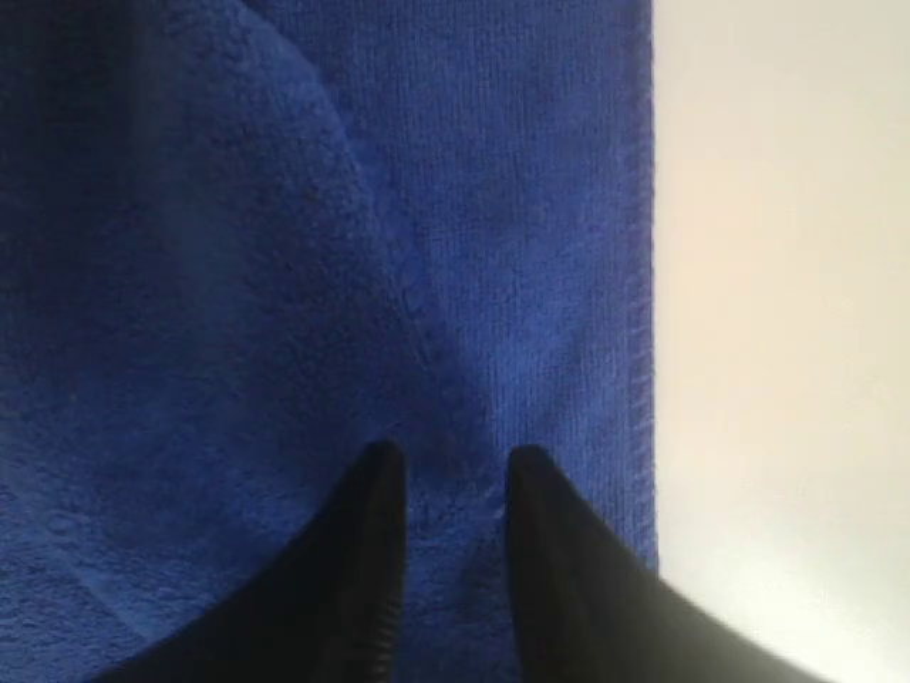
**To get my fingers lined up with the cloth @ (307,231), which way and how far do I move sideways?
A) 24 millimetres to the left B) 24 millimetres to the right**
A

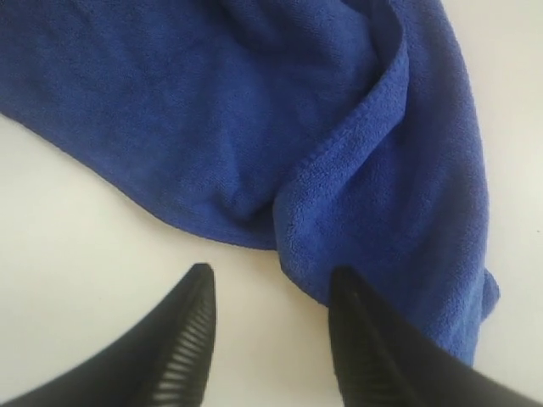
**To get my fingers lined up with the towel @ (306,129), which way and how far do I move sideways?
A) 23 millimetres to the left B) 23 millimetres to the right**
B

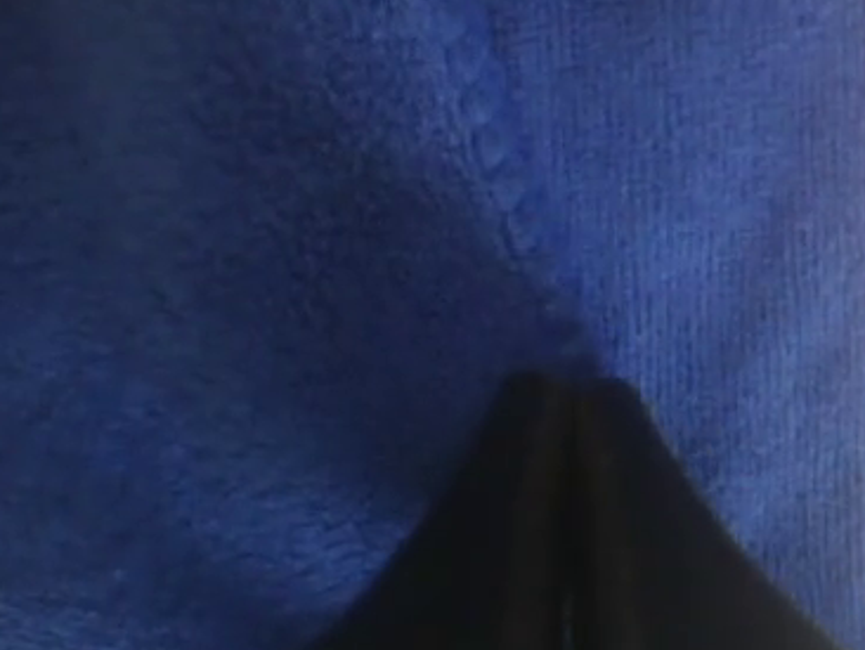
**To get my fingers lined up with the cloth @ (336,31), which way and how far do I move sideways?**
20 millimetres to the left

